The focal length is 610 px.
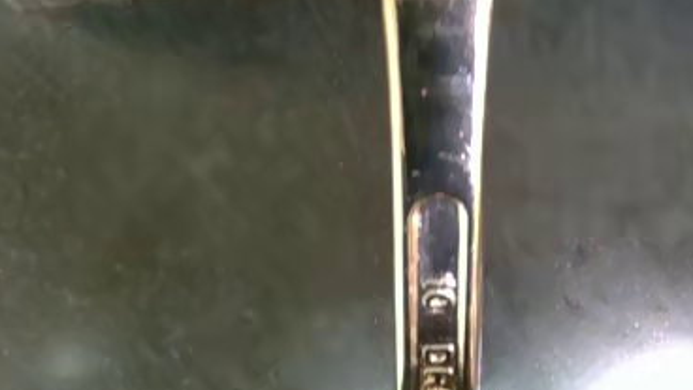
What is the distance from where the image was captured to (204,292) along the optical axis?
303 mm

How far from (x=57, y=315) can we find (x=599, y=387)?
0.263m

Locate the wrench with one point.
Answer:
(434,159)

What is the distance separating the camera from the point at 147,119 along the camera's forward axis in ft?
1.056

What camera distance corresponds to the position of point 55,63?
1.110ft

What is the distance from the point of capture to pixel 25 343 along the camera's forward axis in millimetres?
321

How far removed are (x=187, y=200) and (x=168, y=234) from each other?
19 mm

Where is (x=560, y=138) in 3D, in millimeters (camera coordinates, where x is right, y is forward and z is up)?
(99, 274, 26)

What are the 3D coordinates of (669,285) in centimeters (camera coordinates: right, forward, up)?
(14.3, 25.4, -4.0)

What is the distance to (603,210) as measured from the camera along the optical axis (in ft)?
0.869

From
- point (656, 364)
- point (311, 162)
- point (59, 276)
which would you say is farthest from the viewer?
point (59, 276)

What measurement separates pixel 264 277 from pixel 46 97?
0.152m

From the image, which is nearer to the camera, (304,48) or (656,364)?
(656,364)

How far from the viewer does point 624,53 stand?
0.272 meters

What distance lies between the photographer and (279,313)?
11.54 inches

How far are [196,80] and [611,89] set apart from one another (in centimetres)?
20.2

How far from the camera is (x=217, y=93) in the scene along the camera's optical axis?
315 mm
